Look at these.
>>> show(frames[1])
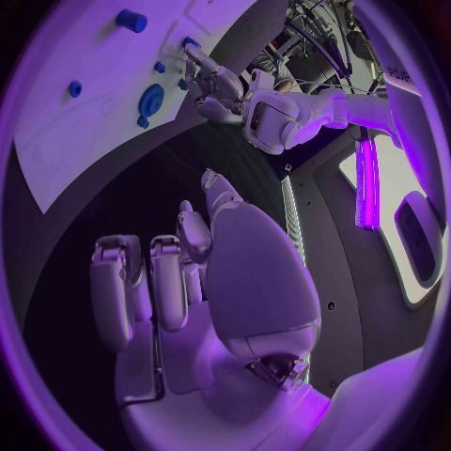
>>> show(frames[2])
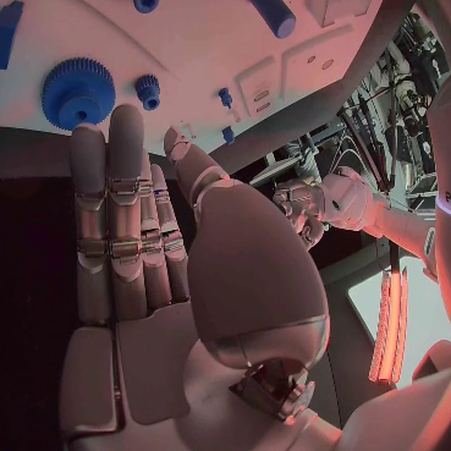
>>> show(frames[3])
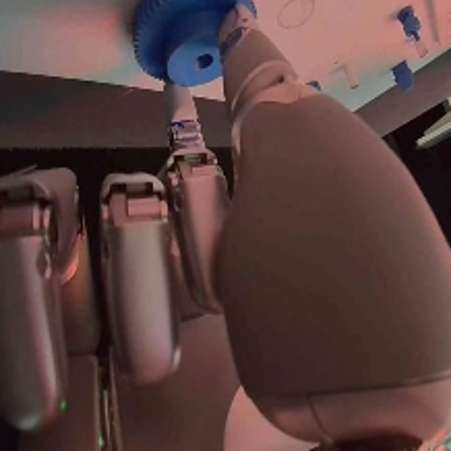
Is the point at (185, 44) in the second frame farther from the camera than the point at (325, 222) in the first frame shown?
Nope

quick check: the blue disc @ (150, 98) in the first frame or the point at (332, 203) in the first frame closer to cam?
The blue disc @ (150, 98) in the first frame

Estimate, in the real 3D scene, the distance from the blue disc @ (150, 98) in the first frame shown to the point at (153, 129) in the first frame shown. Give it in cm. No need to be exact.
14 centimetres

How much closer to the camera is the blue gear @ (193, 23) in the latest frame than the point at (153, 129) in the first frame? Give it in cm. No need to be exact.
19 centimetres

